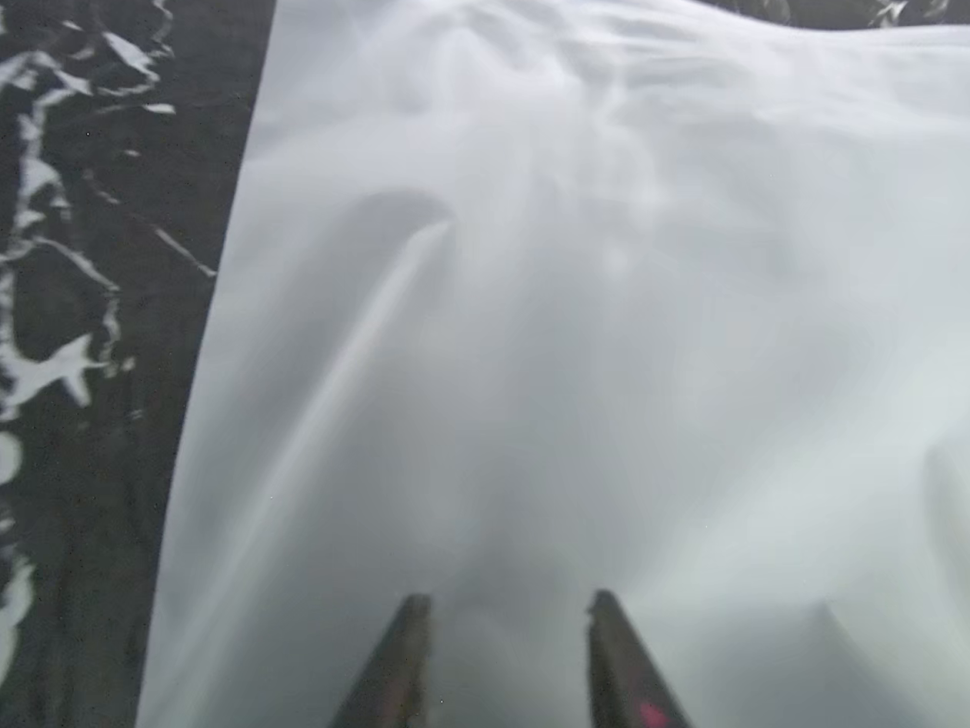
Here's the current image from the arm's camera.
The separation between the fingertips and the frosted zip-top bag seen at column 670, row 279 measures 8.7 cm.
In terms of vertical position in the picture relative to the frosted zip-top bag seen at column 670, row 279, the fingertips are further down.
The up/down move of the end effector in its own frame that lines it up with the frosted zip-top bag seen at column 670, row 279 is 3.6 cm up.
